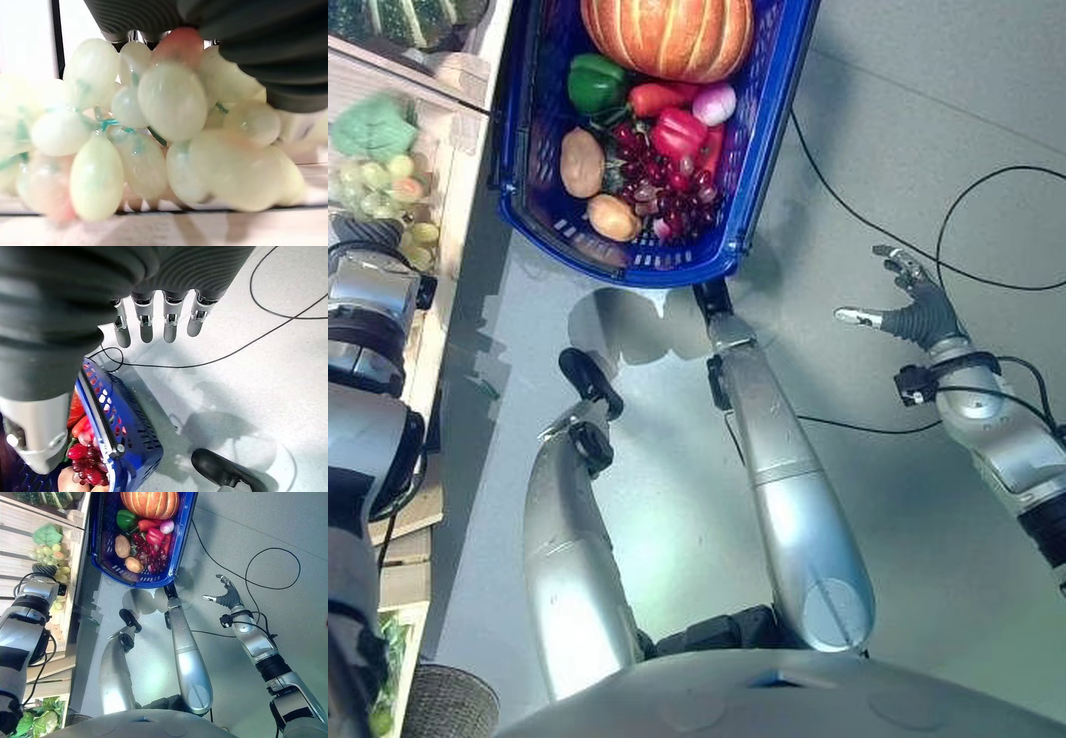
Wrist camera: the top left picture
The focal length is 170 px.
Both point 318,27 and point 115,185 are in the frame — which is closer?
point 318,27

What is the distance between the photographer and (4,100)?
0.080 meters

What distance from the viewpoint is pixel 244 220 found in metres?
0.068

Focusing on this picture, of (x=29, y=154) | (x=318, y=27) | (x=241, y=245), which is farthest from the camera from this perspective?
(x=29, y=154)

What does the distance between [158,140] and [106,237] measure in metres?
0.048

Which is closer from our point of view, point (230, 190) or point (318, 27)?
point (318, 27)

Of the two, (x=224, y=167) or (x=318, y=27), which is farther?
(x=224, y=167)

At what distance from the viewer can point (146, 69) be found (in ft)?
0.267

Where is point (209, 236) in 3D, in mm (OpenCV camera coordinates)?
(18, 45, 64)

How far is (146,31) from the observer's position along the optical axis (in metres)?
0.082

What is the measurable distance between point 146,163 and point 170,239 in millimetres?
34

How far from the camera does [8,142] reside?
0.077m

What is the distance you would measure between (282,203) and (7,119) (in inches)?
5.00

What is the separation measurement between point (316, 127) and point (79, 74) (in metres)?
0.120

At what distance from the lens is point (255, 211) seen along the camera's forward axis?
0.229ft

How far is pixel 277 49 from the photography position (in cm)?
4.6

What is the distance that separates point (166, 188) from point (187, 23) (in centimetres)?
7.1

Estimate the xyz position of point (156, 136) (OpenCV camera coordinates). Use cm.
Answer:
(-0.4, 0.7, 8.6)

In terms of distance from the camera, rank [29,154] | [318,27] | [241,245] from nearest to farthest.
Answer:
[318,27] → [241,245] → [29,154]

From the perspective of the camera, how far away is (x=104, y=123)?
9.0cm

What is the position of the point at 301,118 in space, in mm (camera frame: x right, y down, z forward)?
(65, -2, 80)

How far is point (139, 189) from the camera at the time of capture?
0.269ft

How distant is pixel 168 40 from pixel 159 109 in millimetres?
31
